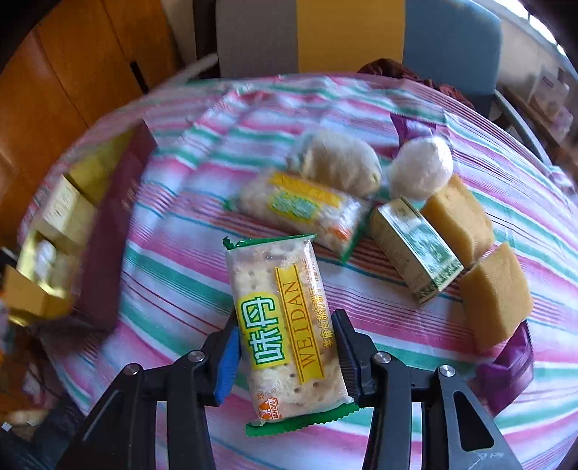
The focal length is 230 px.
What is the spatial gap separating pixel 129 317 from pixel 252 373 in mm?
133

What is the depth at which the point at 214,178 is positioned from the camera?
0.712 feet

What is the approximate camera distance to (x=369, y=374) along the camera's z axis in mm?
66

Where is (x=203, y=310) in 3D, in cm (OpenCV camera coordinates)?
(-6.2, 5.3, 14.9)

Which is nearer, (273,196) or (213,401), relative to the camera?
(213,401)

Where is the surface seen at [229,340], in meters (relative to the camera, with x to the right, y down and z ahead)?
(-0.025, 0.045, 0.086)

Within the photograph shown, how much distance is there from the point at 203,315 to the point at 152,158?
23.8cm

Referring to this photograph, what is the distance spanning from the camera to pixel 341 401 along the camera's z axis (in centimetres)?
8.6

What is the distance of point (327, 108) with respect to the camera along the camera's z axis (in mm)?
268

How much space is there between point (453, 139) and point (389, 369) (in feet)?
1.027

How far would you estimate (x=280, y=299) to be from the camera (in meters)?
0.102

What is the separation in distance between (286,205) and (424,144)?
11.2 cm

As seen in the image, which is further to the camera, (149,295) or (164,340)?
(149,295)

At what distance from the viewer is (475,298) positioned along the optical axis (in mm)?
117

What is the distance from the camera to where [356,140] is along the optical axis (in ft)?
0.567

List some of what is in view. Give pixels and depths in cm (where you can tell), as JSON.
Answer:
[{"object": "purple wrapper", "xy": [510, 368]}, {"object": "green-gold box", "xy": [414, 247], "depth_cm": 13.2}, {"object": "cracker packet", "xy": [282, 328], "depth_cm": 9.7}]

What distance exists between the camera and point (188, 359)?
0.070 m

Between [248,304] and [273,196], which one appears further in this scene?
[273,196]
